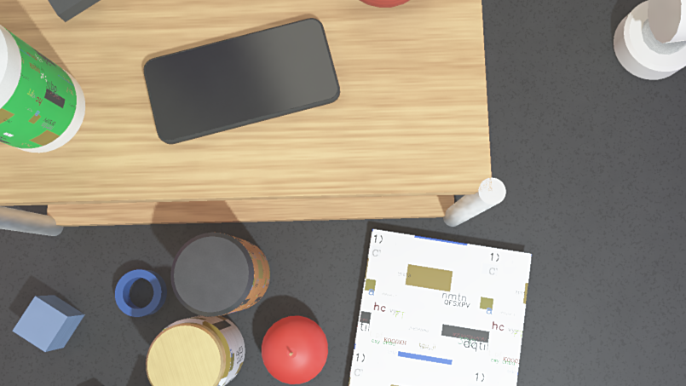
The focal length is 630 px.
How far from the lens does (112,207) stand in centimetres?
65.8

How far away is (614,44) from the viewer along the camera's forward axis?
0.678 metres

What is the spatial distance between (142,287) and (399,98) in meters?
0.357

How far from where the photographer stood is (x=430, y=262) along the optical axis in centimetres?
64.1

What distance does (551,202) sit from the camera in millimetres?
663

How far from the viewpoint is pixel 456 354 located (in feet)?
2.060

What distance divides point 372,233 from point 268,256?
4.44 inches

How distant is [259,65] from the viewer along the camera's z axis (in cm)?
47.6

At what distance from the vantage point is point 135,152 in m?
0.477

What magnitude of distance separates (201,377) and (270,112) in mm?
247

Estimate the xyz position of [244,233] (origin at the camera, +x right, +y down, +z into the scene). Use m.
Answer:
(-0.105, 0.042, 0.667)

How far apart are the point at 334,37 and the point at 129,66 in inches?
6.30

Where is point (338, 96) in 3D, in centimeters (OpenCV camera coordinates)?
(-0.3, -7.3, 47.6)

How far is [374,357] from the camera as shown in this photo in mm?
629

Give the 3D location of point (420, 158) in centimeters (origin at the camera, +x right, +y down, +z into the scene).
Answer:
(5.8, -2.6, 47.1)

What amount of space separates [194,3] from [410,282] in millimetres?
336

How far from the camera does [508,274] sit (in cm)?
63.7
